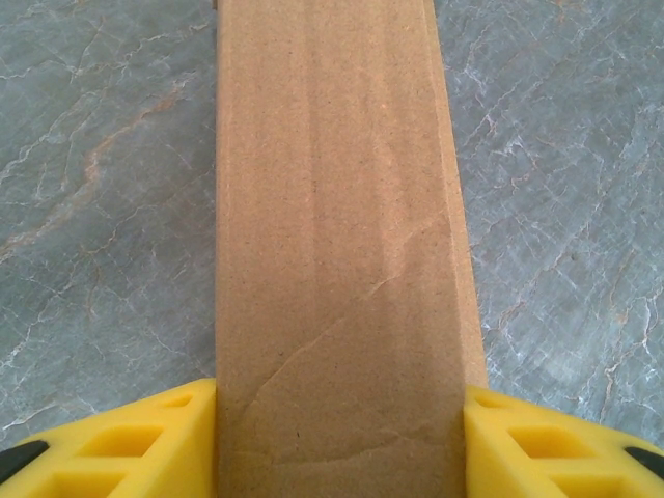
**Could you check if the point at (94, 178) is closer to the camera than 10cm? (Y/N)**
N.

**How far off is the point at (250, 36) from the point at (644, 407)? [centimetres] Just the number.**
37.9

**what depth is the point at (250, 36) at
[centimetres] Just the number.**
9.9

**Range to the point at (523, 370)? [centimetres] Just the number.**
28.9

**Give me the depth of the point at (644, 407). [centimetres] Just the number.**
31.1

